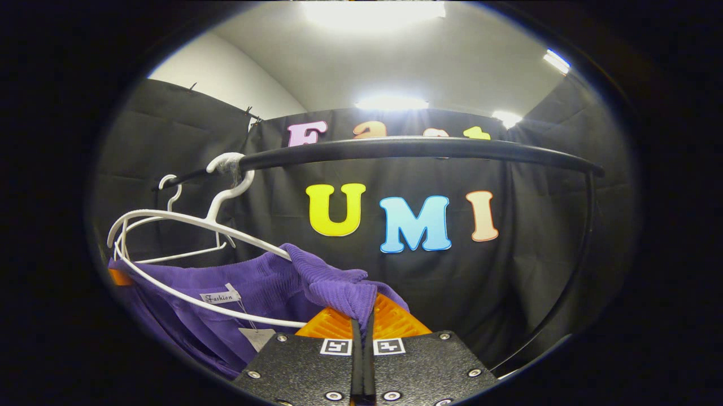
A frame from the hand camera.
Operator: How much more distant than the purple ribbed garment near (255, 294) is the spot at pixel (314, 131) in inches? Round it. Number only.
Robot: 35
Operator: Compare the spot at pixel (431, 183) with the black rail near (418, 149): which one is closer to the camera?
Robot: black rail near (418, 149)
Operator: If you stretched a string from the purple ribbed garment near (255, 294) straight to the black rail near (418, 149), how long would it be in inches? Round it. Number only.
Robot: 9
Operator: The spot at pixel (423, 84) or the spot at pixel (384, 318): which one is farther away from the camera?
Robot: spot at pixel (423, 84)
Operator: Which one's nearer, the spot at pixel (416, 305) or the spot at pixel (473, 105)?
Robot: spot at pixel (416, 305)
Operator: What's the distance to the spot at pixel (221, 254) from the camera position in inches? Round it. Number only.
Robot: 29
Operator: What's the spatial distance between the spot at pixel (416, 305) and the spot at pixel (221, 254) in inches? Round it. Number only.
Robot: 42
